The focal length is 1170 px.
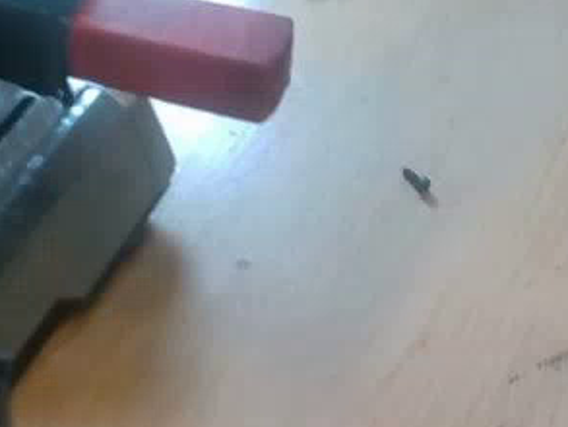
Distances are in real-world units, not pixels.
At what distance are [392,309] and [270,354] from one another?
45 mm

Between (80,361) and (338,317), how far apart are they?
0.279 feet

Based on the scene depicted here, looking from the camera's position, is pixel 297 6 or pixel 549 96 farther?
pixel 297 6

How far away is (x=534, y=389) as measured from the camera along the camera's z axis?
1.220ft

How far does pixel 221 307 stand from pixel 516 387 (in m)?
0.100

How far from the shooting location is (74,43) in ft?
0.840

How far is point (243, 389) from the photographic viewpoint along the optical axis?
0.373 meters

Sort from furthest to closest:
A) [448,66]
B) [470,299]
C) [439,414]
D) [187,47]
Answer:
1. [448,66]
2. [470,299]
3. [439,414]
4. [187,47]

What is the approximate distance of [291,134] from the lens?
18.31 inches

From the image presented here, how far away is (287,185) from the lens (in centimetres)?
44.3

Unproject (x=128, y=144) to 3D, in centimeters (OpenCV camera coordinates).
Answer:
(-5.2, -2.3, 39.5)

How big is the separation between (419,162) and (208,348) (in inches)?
4.77

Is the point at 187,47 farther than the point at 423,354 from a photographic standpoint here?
No

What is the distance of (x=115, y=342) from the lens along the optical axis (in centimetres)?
38.7

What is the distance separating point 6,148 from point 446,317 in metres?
0.153

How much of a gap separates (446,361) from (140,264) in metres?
0.111

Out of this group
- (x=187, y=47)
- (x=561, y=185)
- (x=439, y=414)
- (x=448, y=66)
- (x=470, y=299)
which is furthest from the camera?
(x=448, y=66)

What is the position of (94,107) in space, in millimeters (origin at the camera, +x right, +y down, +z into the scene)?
(-62, -35, 384)

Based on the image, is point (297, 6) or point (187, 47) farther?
point (297, 6)

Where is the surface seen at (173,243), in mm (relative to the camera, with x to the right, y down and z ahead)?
(-39, 11, 420)

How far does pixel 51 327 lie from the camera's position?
0.391 metres

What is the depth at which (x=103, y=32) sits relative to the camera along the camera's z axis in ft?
0.837

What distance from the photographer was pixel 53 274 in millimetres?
367
